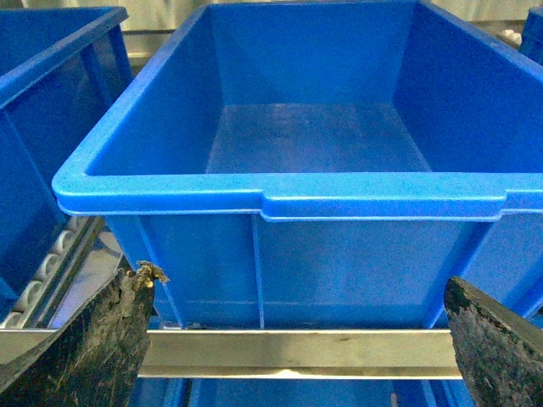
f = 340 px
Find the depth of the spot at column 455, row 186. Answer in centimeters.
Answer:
16.7cm
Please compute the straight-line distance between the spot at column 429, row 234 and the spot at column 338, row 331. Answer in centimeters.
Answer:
10.1cm
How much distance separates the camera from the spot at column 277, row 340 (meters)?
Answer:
0.253m
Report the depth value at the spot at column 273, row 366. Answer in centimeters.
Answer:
27.2cm
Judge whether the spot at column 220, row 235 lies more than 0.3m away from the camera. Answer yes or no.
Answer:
no
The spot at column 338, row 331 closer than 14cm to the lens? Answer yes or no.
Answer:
no
